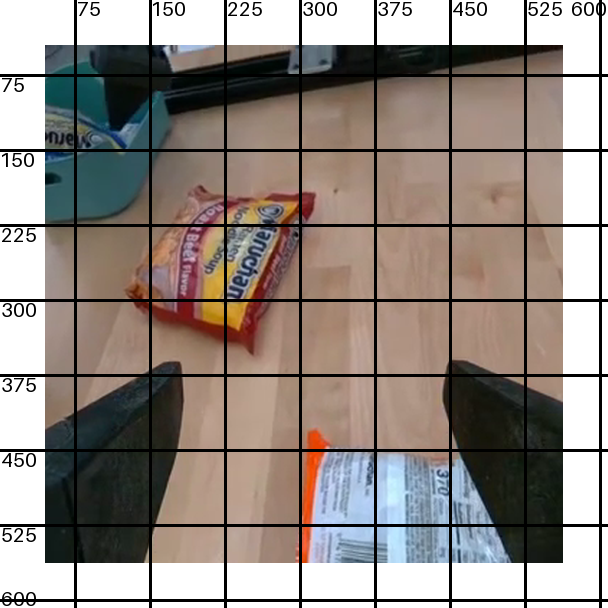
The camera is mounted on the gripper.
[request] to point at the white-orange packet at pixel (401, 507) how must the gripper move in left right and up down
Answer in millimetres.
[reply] right by 47mm, down by 102mm
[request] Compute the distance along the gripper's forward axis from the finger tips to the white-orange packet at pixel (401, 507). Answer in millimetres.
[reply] approx. 72mm
